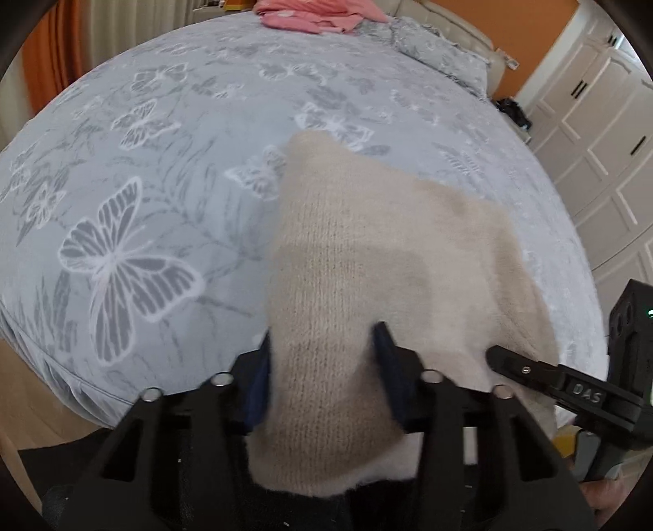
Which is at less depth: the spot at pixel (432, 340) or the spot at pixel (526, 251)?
The spot at pixel (432, 340) is closer.
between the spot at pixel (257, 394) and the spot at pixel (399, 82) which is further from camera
The spot at pixel (399, 82) is further.
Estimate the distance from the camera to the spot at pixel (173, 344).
Somewhere near 143 millimeters.
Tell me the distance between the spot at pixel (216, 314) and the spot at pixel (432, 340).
It's about 145 millimeters.
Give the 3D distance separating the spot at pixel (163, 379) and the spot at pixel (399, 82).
~794 millimeters
